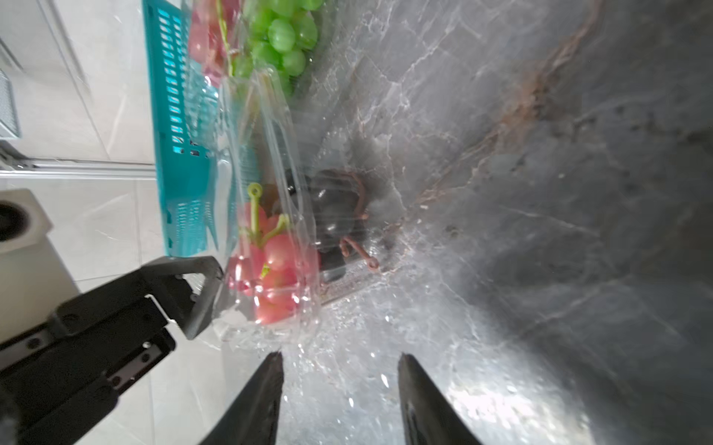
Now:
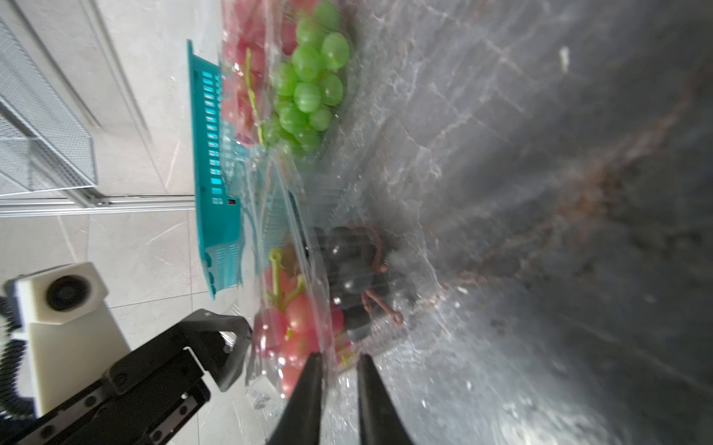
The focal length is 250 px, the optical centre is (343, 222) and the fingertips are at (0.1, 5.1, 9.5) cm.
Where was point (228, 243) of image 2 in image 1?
[191, 197]
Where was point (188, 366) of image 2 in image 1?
[150, 314]
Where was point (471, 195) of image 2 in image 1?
[434, 120]
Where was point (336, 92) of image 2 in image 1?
[311, 34]
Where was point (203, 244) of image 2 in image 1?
[164, 193]
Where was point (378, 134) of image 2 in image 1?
[352, 76]
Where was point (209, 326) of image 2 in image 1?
[174, 269]
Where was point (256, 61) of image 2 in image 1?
out of view
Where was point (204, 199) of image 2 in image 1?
[164, 146]
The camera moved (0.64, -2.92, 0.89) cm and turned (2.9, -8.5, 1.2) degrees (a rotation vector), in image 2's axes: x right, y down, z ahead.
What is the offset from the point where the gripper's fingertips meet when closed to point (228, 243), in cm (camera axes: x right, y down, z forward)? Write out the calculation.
Same point in image 1: (191, 197)
Lens distortion: small, but non-square pixels can throw off triangulation
Depth by eye ≈ 25.5 cm
Right of the camera ≈ -11.7 cm
Down from the camera ≈ 1.9 cm
From the fingertips = (right, down, depth) − fingertips = (-11.7, 1.9, 25.5) − (0.1, 5.1, 9.5) = (-11.8, -3.2, 16.0) cm
Between the fingers? no
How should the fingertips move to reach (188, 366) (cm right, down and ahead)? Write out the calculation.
Same point in image 1: (150, 314)
Lens distortion: small
Without the rotation = (150, 314) rotated by (-2.9, 8.5, -1.2) degrees = (202, 323)
Parallax in y = 323 − 366 = -43 px
Pixels from centre = 323 − 222 = 101 px
Depth = (focal length × move down − pixels from centre × move ahead) / parallax = (250 × (-2.92) − 101 × 0.89) / (-43) = (-730 − 89.89) / (-43) = -819.89 / (-43) = 19.1 cm
Right of the camera ≈ -11.8 cm
Down from the camera ≈ 10.3 cm
From the fingertips = (right, down, depth) − fingertips = (-11.8, 10.3, 19.1) − (0.1, 5.1, 9.5) = (-11.9, 5.2, 9.6) cm
Between the fingers? no
